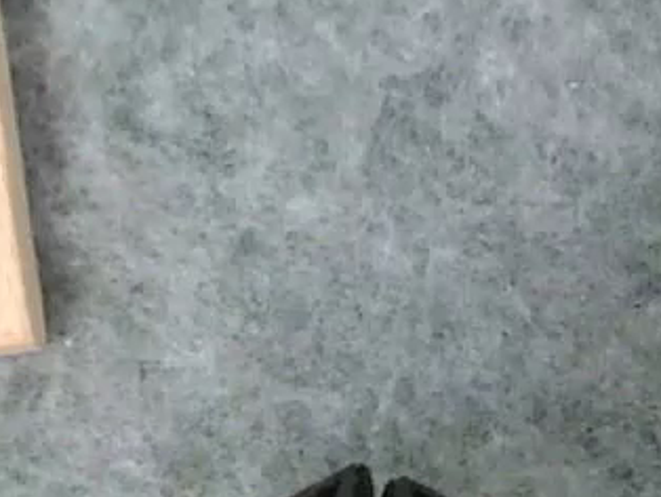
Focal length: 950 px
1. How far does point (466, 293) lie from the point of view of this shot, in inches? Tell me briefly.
Relative to the camera, point (466, 293) sits at a depth of 5.5 in.
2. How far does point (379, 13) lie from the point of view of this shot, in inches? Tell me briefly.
Relative to the camera, point (379, 13) sits at a depth of 5.8 in.
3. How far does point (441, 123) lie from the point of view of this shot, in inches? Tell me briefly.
Relative to the camera, point (441, 123) sits at a depth of 5.7 in.
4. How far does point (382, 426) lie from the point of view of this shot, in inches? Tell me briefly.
Relative to the camera, point (382, 426) sits at a depth of 5.4 in.
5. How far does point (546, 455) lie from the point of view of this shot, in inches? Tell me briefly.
Relative to the camera, point (546, 455) sits at a depth of 5.4 in.
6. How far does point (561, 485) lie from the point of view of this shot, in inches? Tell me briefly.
Relative to the camera, point (561, 485) sits at a depth of 5.4 in.
